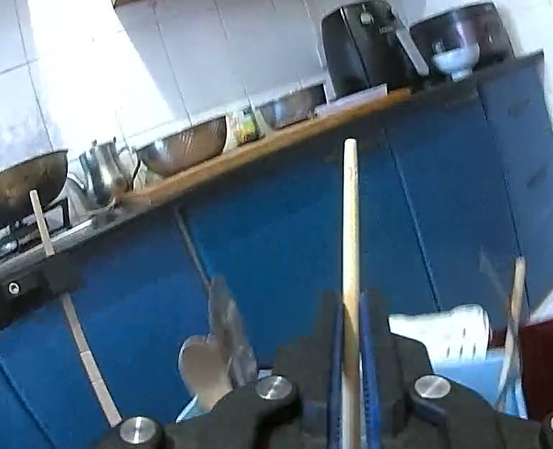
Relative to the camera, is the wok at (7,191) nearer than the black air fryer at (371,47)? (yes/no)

Yes.

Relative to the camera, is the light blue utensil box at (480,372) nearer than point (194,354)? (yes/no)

Yes.

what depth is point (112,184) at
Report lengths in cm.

102.7 centimeters.

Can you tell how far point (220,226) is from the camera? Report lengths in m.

Its depth is about 0.742 meters.

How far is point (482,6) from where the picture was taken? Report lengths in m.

It's roughly 1.143 meters from the lens.

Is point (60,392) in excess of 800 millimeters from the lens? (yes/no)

No.

